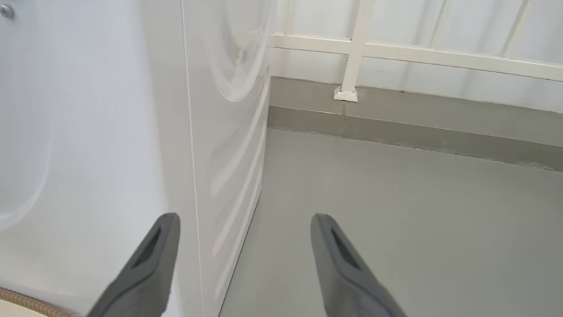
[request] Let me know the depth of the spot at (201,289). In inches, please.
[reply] 14.1in from the camera.
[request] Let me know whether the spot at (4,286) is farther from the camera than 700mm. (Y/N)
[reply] N
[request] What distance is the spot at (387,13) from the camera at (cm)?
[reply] It's about 113.7cm away.
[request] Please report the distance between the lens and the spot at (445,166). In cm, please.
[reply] 98.7cm.
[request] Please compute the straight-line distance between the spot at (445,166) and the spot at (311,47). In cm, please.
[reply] About 53.0cm apart.
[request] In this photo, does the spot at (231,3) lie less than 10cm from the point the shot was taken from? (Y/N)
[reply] N
